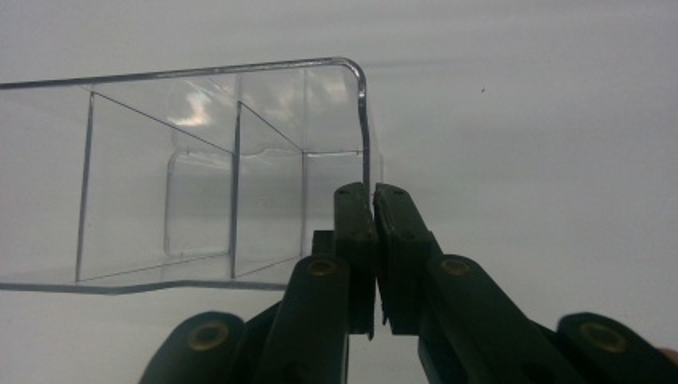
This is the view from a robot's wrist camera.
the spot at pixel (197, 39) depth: 21.7 cm.
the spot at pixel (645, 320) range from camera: 16.0 cm.
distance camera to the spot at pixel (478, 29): 18.7 cm.
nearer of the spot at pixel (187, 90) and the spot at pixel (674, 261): The spot at pixel (674, 261).
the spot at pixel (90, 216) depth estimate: 21.5 cm.
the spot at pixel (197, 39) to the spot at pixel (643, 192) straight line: 25.9 cm.
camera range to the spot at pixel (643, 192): 16.5 cm.
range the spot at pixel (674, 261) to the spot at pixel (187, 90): 27.1 cm.
